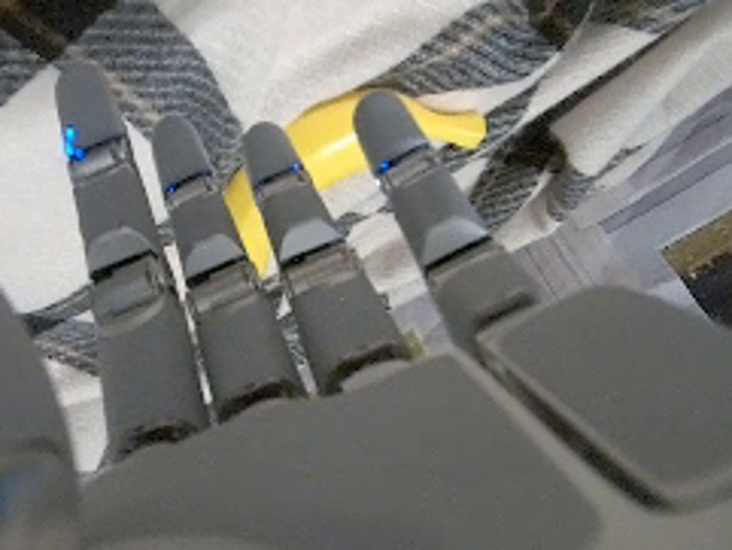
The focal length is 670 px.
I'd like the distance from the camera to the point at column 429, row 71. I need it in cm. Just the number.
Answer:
30.3
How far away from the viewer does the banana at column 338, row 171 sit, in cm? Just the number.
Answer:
31.8
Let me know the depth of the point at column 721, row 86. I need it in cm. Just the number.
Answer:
43.5
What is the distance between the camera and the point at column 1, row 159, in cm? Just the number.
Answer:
23.0
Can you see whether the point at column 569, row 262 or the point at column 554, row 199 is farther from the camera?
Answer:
point at column 569, row 262
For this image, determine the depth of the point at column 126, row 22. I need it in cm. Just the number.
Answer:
21.2
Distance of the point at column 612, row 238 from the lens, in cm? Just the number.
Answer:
61.2
